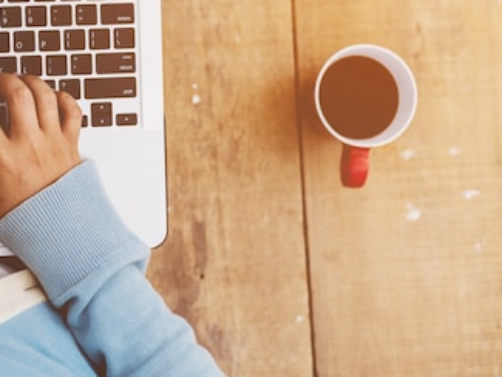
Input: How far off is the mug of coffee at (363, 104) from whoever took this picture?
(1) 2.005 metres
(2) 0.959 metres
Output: (2) 0.959 metres
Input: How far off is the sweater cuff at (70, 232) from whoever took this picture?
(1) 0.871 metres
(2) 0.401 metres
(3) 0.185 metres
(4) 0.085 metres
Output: (1) 0.871 metres
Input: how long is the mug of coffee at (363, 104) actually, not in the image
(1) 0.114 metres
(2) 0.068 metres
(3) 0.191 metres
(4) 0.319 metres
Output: (1) 0.114 metres
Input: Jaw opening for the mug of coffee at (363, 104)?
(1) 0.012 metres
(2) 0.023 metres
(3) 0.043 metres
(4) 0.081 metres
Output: (4) 0.081 metres
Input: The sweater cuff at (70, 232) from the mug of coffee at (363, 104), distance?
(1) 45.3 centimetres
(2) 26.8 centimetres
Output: (2) 26.8 centimetres
